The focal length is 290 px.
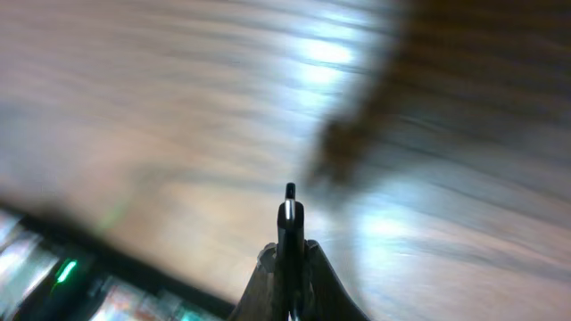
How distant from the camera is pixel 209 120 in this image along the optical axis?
3.76 inches

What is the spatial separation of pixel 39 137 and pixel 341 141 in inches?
7.52

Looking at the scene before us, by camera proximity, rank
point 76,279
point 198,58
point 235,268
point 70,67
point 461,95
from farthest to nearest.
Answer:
point 76,279 → point 235,268 → point 70,67 → point 198,58 → point 461,95

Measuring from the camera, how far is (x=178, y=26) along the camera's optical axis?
0.239 feet

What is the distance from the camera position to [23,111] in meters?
0.155

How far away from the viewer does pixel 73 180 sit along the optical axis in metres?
0.207

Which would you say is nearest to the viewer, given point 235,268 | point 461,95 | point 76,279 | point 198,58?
point 461,95

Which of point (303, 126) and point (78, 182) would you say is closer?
point (303, 126)

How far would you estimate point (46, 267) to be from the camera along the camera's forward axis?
30.6cm

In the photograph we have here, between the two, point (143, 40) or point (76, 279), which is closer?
point (143, 40)

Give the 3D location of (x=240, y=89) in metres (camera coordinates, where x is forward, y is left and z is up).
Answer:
(0.080, 0.012, 0.019)

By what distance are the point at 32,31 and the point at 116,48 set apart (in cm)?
3.9

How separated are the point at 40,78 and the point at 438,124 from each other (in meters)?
0.152

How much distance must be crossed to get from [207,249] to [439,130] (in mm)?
166

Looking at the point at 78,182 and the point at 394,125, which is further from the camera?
the point at 78,182

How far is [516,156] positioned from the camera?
6.2cm

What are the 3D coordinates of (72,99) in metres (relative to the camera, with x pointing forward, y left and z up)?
(0.123, 0.090, 0.026)

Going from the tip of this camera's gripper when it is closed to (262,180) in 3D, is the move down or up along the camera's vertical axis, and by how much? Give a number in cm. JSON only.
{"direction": "up", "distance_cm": 2.7}

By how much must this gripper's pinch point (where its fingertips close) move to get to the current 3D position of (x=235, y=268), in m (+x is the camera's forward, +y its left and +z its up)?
(0.102, 0.032, -0.040)

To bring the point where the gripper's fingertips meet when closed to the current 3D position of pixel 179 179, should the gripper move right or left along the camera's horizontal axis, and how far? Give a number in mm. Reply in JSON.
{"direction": "left", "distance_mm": 48}

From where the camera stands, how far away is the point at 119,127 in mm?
123

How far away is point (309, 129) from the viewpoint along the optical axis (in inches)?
3.18

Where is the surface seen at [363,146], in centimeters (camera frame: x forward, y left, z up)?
(7.7, -2.2, 0.3)

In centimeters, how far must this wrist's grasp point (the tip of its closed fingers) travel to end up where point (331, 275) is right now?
2.7

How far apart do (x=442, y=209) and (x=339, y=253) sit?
0.177ft

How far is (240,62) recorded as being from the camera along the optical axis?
73mm
